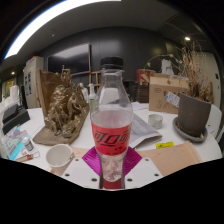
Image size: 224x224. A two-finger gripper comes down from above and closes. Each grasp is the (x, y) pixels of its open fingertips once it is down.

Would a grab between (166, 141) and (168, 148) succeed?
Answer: Yes

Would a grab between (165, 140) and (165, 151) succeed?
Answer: Yes

